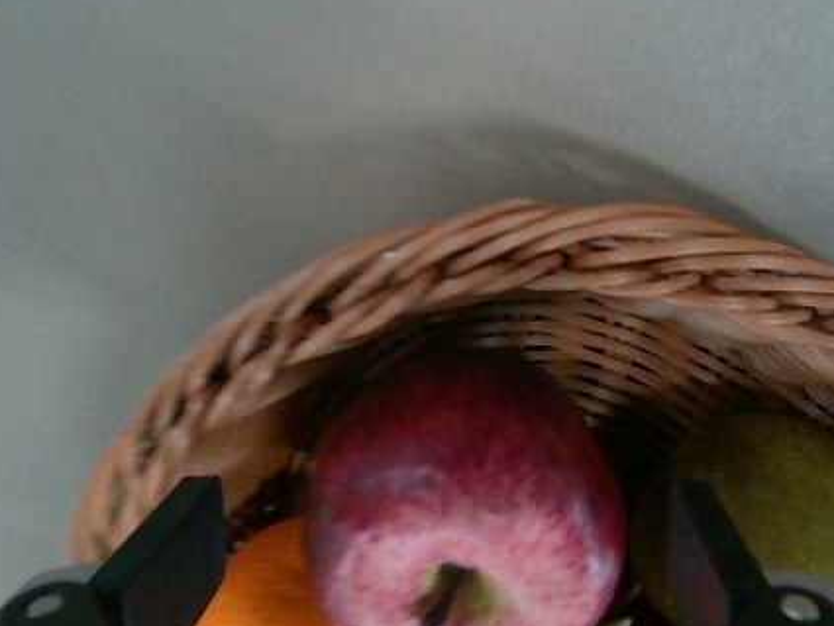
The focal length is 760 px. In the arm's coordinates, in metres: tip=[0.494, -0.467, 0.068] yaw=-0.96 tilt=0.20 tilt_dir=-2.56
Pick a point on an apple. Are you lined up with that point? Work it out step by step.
Apple: pixel (469, 526)
Going straight down, the gripper lands at: (447, 523)
Error right in the image ≈ 0.005 m
Error up in the image ≈ 0.007 m
Image right, in the arm's axes = (cos(yaw), sin(yaw)) = (cos(-0.96), sin(-0.96)) = (0.574, -0.819)
Image up, in the arm's axes = (-sin(yaw), cos(yaw)) = (0.819, 0.574)
Move = error right × image right + error up × image up = 0.005 × (0.574, -0.819) + 0.007 × (0.819, 0.574) = (0.009, 0.000) m
Goal = tip + move = (0.494, -0.467) + (0.009, 0.000) = (0.503, -0.467) m
Length of the move = √(0.009² + 0.000²) = 0.009 m
Lined up (within 0.02 m)? 0.009 < 0.02, so yes
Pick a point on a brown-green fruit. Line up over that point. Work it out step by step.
Brown-green fruit: pixel (795, 491)
Going straight down, the gripper lands at: (447, 523)
Error right in the image ≈ 0.087 m
Error up in the image ≈ -0.014 m, ignoring height (the point only appears above the landing spot because of the viewpoint)
Image right, in the arm's axes = (cos(yaw), sin(yaw)) = (cos(-0.96), sin(-0.96)) = (0.574, -0.819)
Image up, in the arm's axes = (-sin(yaw), cos(yaw)) = (0.819, 0.574)
Move = error right × image right + error up × image up = 0.087 × (0.574, -0.819) + (-0.014) × (0.819, 0.574) = (0.038, -0.079) m
Goal = tip + move = (0.494, -0.467) + (0.038, -0.079) = (0.532, -0.546) m
Length of the move = √(0.038² + (-0.079)²) = 0.088 m
Lined up before moving (within 0.02 m)? 0.088 ≥ 0.02, so no
